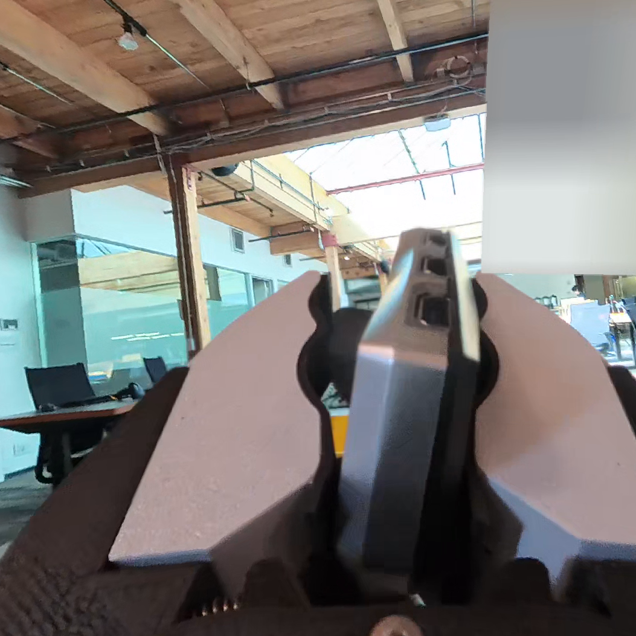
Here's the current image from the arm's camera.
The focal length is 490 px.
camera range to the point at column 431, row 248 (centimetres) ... 9.8
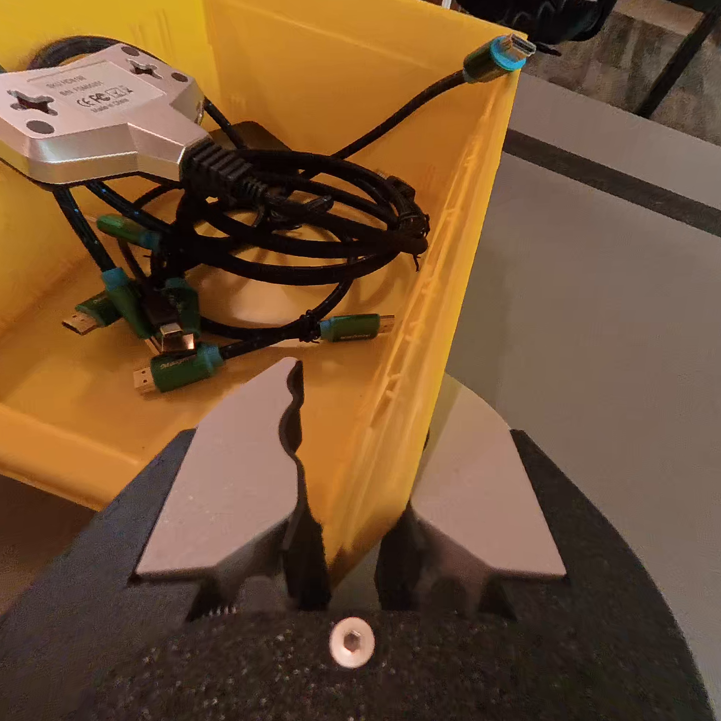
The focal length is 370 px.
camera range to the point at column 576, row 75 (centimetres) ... 246.1
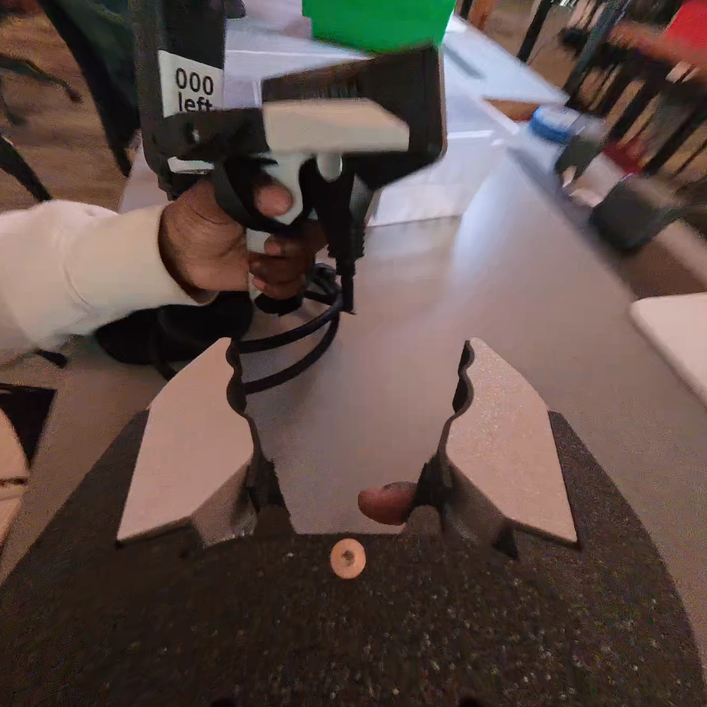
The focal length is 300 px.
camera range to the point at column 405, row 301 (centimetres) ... 30.5
